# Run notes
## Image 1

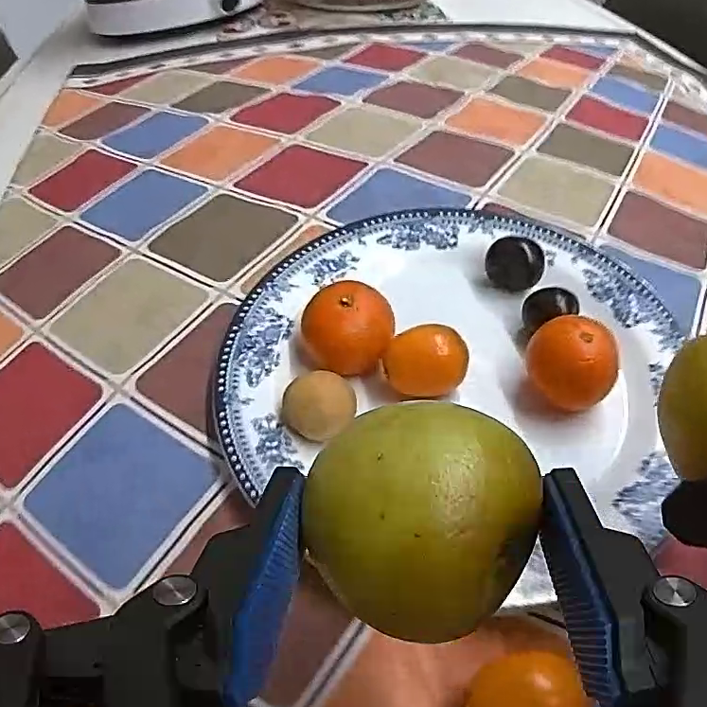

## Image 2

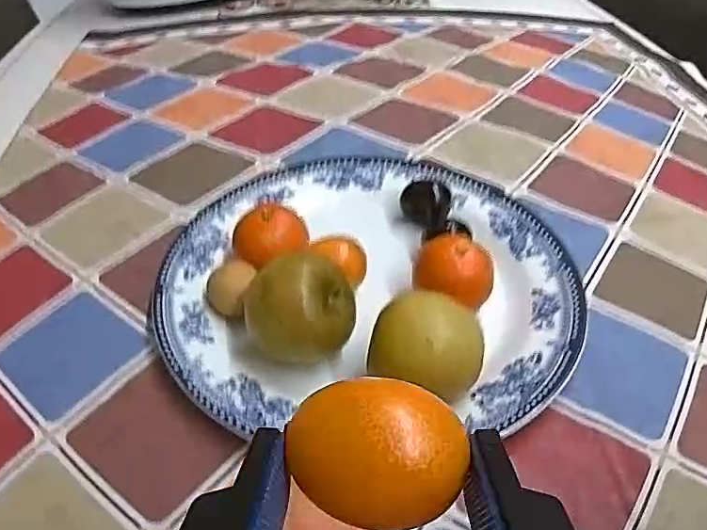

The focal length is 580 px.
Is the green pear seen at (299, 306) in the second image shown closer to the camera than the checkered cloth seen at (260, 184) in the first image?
yes

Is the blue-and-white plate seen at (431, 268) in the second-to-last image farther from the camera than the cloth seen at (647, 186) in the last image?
no

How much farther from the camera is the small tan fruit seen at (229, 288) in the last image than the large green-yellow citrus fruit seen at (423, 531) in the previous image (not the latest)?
174 millimetres

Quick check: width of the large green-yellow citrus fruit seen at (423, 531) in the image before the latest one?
about 46 millimetres

